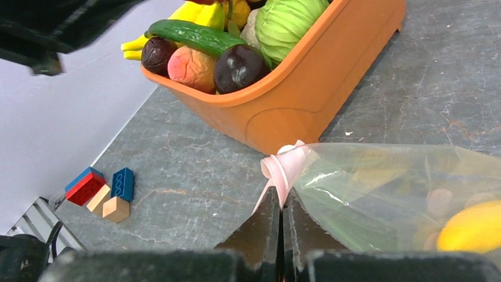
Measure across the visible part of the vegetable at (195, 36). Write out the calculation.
Physical span: about 2.8 cm
Edges: (192, 48), (199, 25)
Span in the image = sqrt((199 - 192)^2 + (48 - 25)^2) = 24 px
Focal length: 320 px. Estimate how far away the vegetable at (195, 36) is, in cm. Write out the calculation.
Distance = focal length * physical span / span in the image = 320 * 2.8 / 24 = 37.3 cm
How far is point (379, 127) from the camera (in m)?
0.44
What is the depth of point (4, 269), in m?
0.39
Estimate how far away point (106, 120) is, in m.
0.76
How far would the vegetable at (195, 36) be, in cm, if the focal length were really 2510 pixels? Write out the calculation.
Distance = focal length * physical span / span in the image = 2510 * 2.8 / 24 = 292.8 cm
